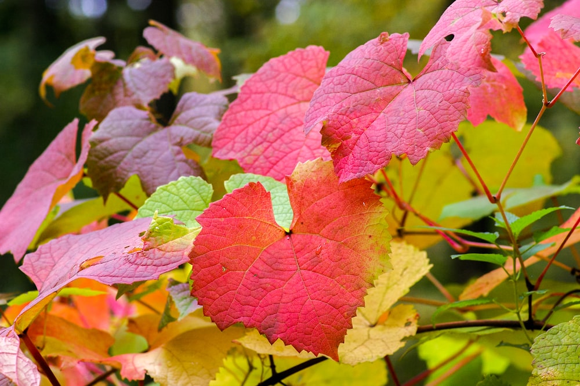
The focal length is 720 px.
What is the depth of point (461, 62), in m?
0.336
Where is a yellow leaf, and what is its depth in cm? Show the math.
Position in the image: (381, 301)
Opposite edges: (355, 364), (416, 249)
Size in the image = sqrt((416 - 355)**2 + (364 - 249)**2) = 130 px
Real size ~ 7.5 cm
Depth = focal length * real size / size in the image = 720 * 7.5 / 130 = 41.5 cm
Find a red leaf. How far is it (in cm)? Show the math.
Position in the image: (294, 260)
Opposite edges: (193, 295), (384, 223)
Size in the image = sqrt((384 - 193)**2 + (295 - 223)**2) = 204 px
Real size ~ 10.0 cm
Depth = focal length * real size / size in the image = 720 * 10.0 / 204 = 35.3 cm
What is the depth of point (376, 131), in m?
0.347
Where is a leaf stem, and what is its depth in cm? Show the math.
Position in the image: (474, 169)
Opposite edges: (452, 133), (494, 202)
Size in the image = sqrt((494 - 452)**2 + (202 - 133)**2) = 81 px
Real size ~ 4.1 cm
Depth = focal length * real size / size in the image = 720 * 4.1 / 81 = 36.4 cm
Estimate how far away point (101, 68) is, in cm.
53.9
